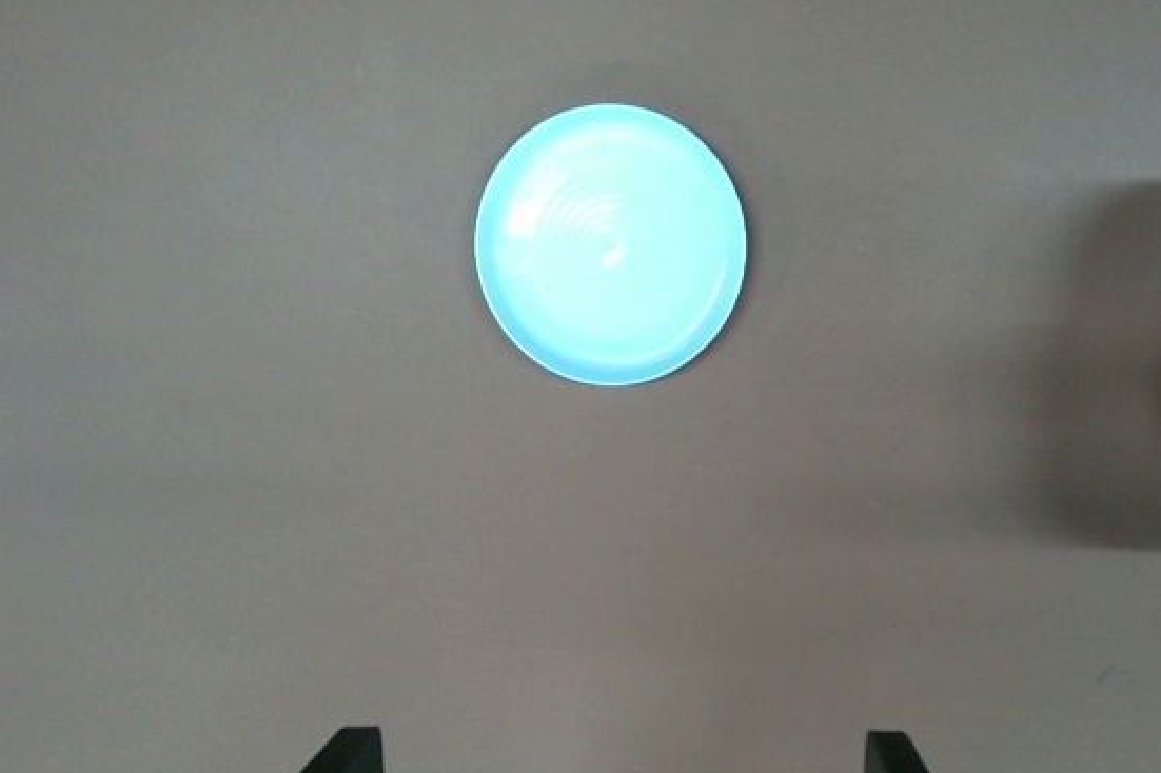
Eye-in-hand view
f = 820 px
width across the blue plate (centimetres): 18
